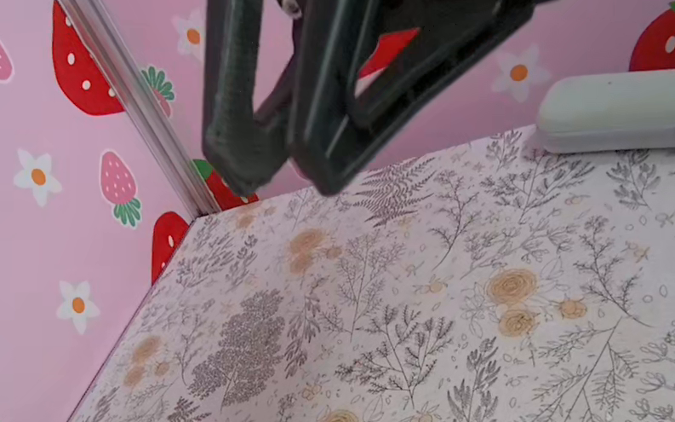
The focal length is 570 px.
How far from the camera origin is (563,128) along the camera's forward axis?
578 millimetres

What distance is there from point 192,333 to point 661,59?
1.882 ft

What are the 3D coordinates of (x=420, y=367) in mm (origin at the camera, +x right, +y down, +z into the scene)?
(66, 118, 447)

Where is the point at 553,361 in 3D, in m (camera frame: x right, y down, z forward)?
(0.152, 0.101, 0.405)

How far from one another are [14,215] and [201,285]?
8.79 inches

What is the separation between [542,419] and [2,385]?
21.10 inches

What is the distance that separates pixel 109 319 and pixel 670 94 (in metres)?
0.64

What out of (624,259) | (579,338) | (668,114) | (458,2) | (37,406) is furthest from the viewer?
(37,406)

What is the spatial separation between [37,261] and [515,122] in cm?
59.3

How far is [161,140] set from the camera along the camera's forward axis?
860mm

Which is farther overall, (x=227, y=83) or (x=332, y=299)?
(x=332, y=299)

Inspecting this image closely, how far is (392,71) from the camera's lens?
0.430ft

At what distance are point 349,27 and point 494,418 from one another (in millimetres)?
338

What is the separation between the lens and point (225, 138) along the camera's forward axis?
11.7cm

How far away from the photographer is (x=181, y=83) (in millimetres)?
827

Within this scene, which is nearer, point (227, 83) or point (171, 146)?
point (227, 83)

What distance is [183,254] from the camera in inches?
31.14

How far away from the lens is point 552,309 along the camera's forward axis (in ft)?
1.46

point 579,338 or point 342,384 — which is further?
point 342,384

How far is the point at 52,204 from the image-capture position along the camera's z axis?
2.242ft

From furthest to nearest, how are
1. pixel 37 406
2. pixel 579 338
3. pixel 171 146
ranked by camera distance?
pixel 171 146, pixel 37 406, pixel 579 338

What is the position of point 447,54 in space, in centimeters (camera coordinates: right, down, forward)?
(2.3, -3.0, 13.7)

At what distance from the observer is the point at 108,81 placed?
0.82 m
